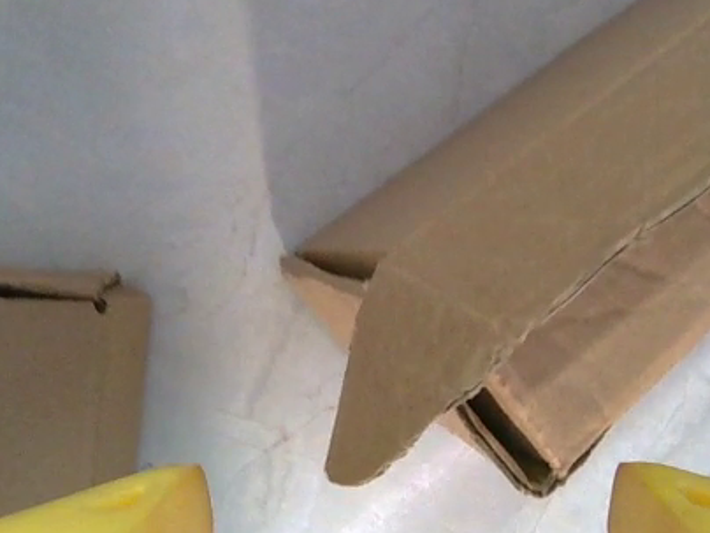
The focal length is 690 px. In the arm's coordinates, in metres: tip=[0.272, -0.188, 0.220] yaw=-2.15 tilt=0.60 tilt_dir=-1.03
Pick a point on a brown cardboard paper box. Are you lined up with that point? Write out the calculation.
Brown cardboard paper box: at (545, 262)
Where the gripper would land if lowered straight down: (270, 362)
Offset right in the picture ≈ 0.033 m
Offset up in the picture ≈ 0.034 m
Picture right, in the arm's axes = (cos(yaw), sin(yaw)) = (cos(-2.15), sin(-2.15)) = (-0.547, -0.837)
Picture up, in the arm's axes = (-sin(yaw), cos(yaw)) = (0.837, -0.547)
Move = offset right · picture right + offset up · picture up = 0.033 · (-0.547, -0.837) + 0.034 · (0.837, -0.547) = (0.010, -0.046) m
Target = tip + move = (0.272, -0.188) + (0.010, -0.046) = (0.282, -0.234) m
Distance to move = √(0.010² + (-0.046)²) = 0.047 m
Lined up (within 0.02 m)? 0.047 ≥ 0.02, so no
